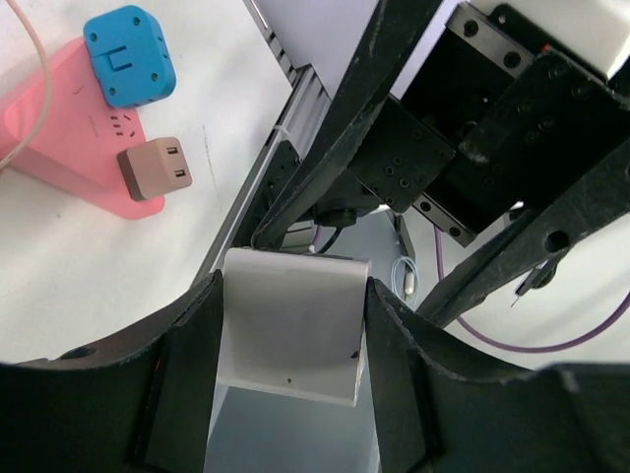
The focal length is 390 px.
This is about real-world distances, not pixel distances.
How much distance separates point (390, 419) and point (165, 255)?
322mm

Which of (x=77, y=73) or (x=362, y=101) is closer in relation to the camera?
(x=362, y=101)

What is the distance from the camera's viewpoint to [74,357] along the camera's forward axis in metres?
0.07

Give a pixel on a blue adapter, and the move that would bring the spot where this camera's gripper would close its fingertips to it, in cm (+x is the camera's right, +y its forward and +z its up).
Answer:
(129, 54), offset (-13.1, 13.3, 15.4)

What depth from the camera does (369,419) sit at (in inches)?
27.97

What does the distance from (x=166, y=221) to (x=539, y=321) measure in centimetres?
126.4

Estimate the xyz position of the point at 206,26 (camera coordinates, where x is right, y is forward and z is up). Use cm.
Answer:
(-12.9, 45.7, 25.5)

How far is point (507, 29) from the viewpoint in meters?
0.14

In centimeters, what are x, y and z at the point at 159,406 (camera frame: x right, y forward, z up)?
(-3.2, 8.0, -3.5)

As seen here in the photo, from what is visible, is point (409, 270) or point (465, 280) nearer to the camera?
point (465, 280)

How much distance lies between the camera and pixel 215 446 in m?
0.39

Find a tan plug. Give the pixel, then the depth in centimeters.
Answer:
(154,168), 29.1 centimeters

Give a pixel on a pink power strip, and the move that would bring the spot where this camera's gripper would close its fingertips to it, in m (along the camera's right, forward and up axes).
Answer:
[59, 109], offset (-0.167, 0.111, 0.106)

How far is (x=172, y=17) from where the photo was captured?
1.355 feet

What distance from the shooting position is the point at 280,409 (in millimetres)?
491

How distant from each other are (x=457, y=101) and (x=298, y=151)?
0.45 meters

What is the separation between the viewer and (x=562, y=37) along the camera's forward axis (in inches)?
5.31

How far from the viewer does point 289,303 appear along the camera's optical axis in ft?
0.46

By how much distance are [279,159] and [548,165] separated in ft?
1.38

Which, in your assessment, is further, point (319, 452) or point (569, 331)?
point (569, 331)
